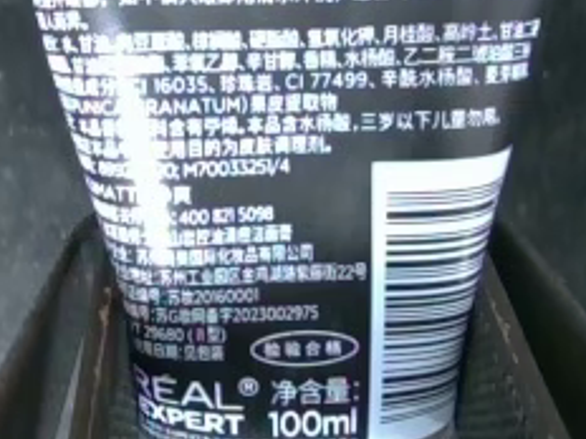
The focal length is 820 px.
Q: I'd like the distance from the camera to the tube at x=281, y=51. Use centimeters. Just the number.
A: 7.8
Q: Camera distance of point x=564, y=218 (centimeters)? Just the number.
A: 13.7
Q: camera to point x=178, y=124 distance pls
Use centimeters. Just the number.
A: 8.1
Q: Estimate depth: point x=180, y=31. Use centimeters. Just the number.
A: 7.7
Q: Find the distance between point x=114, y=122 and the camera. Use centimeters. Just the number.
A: 8.1
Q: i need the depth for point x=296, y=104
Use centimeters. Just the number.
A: 8.1
